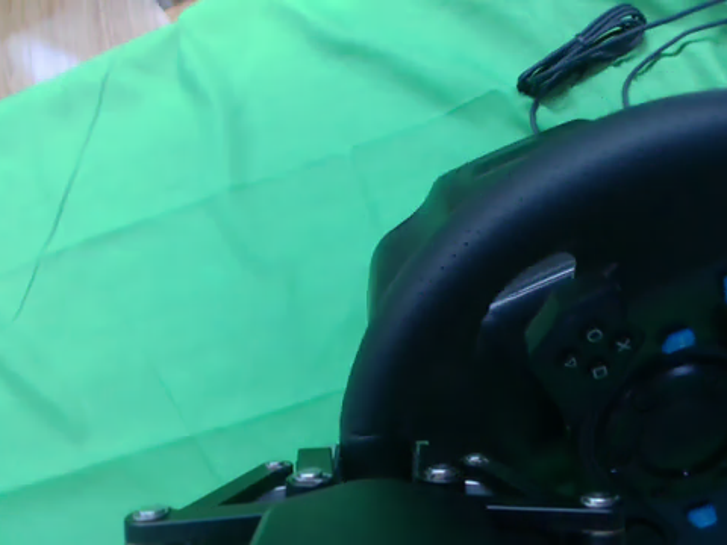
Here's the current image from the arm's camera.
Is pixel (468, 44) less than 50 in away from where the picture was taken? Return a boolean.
true
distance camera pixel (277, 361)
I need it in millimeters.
510 mm
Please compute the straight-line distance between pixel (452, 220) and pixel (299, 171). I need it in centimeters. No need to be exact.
35 cm
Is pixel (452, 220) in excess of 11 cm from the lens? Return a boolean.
true
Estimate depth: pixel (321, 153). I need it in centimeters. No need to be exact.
56 cm
